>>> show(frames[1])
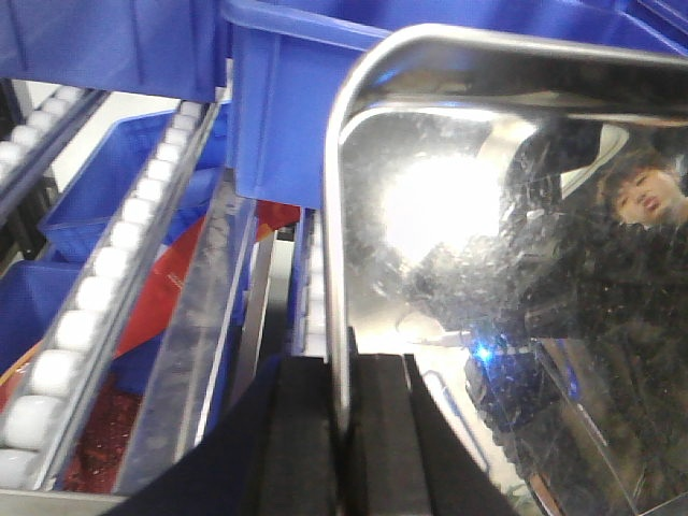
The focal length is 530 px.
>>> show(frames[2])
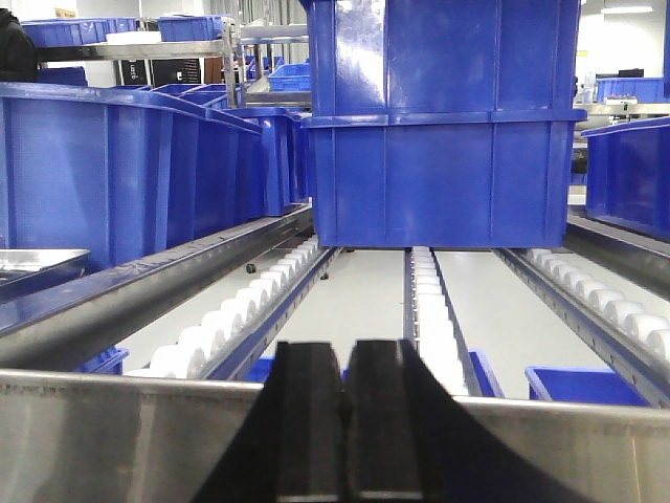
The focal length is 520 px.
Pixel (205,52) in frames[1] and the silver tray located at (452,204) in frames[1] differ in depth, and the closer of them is the silver tray located at (452,204) in frames[1].
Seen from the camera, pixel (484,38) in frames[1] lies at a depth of 0.14 meters.
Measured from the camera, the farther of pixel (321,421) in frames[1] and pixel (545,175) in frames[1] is pixel (545,175) in frames[1].
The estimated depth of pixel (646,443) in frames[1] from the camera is 0.21 meters.
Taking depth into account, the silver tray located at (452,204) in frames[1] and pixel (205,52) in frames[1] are 0.55 meters apart.
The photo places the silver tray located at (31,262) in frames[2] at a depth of 0.46 meters.
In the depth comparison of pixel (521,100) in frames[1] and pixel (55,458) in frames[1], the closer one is pixel (521,100) in frames[1].
